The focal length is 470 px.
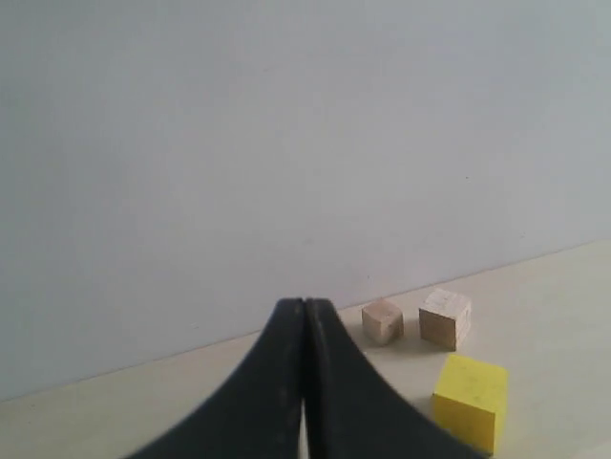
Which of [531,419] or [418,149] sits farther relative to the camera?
[418,149]

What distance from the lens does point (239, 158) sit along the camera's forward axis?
0.570m

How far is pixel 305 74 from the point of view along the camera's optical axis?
0.546 m

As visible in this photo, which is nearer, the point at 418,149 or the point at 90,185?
the point at 90,185

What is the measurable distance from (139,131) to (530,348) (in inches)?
21.01

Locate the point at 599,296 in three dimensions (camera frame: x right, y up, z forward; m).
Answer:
(0.405, -0.122, 0.652)

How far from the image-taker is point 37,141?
20.04 inches

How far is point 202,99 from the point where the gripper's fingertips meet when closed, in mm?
454

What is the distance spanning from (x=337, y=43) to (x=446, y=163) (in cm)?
22.7

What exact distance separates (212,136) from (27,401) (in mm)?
433

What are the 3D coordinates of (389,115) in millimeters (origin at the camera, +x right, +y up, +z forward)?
(109, 117, 593)

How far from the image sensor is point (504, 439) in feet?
1.579

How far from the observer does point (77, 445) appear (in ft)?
1.808

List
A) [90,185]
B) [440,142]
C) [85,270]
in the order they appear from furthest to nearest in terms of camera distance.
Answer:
[440,142], [85,270], [90,185]

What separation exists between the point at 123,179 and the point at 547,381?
21.11 inches

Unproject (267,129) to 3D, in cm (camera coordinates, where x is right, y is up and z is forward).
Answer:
(-4.3, 9.4, 56.3)

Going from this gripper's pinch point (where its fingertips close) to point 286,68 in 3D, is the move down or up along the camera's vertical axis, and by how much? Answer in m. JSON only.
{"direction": "up", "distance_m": 0.191}

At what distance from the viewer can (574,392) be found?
51.8cm

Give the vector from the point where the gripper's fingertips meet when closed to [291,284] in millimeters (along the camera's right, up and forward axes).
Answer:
(-19, -76, 547)

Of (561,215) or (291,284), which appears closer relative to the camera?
(291,284)

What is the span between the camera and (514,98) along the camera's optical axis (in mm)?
625

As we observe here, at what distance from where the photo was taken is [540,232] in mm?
736

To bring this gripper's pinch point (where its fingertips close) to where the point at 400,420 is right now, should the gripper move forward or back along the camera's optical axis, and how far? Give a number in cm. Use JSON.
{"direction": "back", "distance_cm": 5.2}

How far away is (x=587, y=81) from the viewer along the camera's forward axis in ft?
2.102

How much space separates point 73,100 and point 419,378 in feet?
1.642

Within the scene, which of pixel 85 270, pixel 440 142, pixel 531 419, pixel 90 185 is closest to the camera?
pixel 531 419

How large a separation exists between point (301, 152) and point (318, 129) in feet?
0.116
